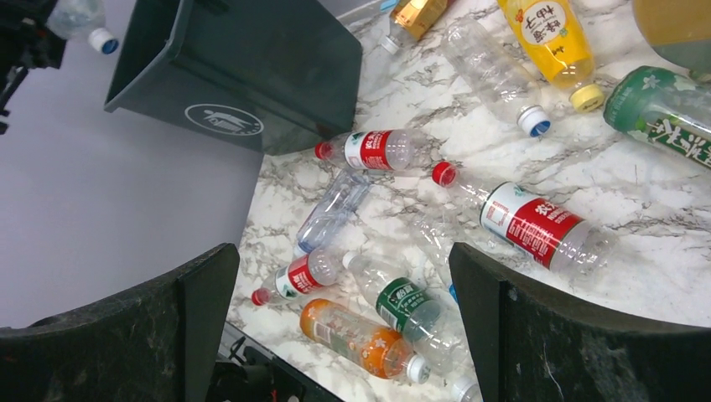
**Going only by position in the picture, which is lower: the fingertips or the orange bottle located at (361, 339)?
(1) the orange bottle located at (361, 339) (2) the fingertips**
(1)

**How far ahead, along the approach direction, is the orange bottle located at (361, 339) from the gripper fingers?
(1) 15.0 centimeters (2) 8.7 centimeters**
(2)

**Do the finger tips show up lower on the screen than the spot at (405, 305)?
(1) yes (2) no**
(2)

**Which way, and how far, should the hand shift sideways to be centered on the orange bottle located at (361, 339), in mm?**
13 millimeters right.

